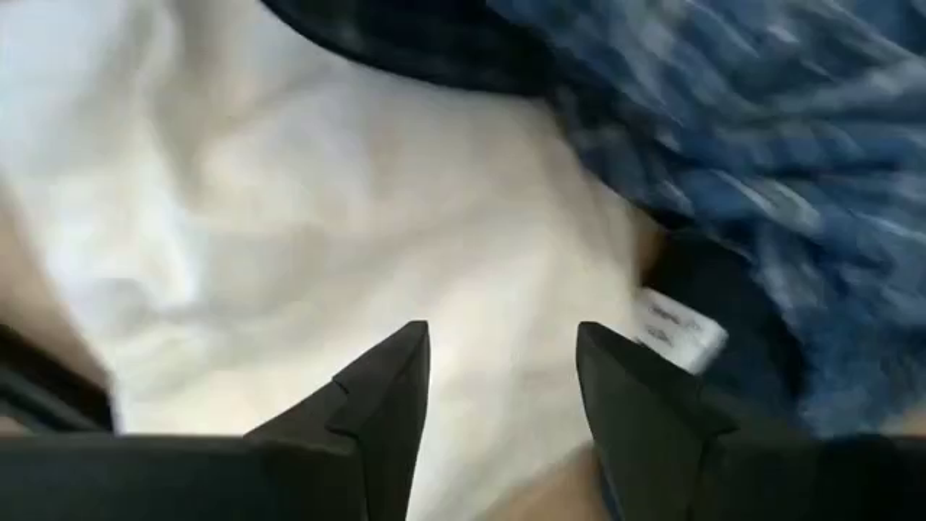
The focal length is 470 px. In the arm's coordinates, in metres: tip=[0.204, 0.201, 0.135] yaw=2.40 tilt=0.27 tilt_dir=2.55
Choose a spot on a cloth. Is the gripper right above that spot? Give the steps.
Cloth: pixel (281, 200)
Going straight down, the gripper lands at: (436, 249)
Offset right in the image ≈ -0.056 m
Offset up in the image ≈ 0.024 m
Image right, in the arm's axes = (cos(yaw), sin(yaw)) = (cos(2.40), sin(2.40)) = (-0.737, 0.675)
Image up, in the arm's axes = (-sin(yaw), cos(yaw)) = (-0.675, -0.737)
Move = offset right * image right + offset up * image up = -0.056 * (-0.737, 0.675) + 0.024 * (-0.675, -0.737) = (0.025, -0.055) m
New position = tip + move = (0.204, 0.201) + (0.025, -0.055) = (0.229, 0.146) m
Length of the move = sqrt(0.025^2 + (-0.055)^2) = 0.060 m
Lined up (within 0.02 m)? 0.060 >= 0.02, so no
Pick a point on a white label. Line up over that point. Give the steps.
White label: pixel (680, 333)
Going straight down, the gripper lands at: (436, 249)
Offset right in the image ≈ 0.157 m
Offset up in the image ≈ -0.075 m
Image right, in the arm's axes = (cos(yaw), sin(yaw)) = (cos(2.40), sin(2.40)) = (-0.737, 0.675)
Image up, in the arm's axes = (-sin(yaw), cos(yaw)) = (-0.675, -0.737)
Move = offset right * image right + offset up * image up = 0.157 * (-0.737, 0.675) + (-0.075) * (-0.675, -0.737) = (-0.065, 0.161) m
New position = tip + move = (0.204, 0.201) + (-0.065, 0.161) = (0.139, 0.362) m
Length of the move = sqrt((-0.065)^2 + 0.161^2) = 0.174 m
Lined up before moving (within 0.02 m)? 0.174 >= 0.02, so no
